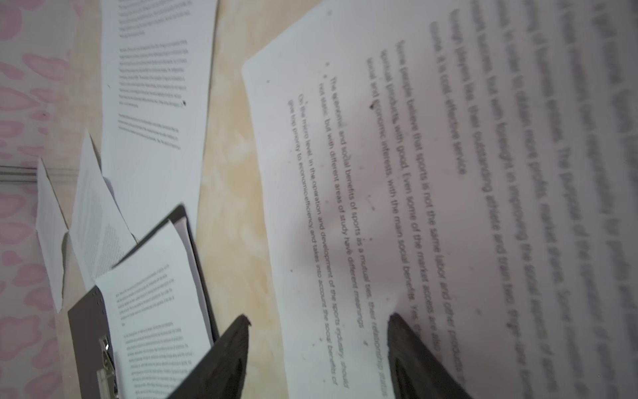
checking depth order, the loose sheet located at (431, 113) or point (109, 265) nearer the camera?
loose sheet located at (431, 113)

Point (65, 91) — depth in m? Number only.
0.384

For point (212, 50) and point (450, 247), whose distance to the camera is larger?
point (212, 50)

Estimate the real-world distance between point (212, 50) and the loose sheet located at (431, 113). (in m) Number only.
0.153

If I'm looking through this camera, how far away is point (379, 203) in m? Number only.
0.098

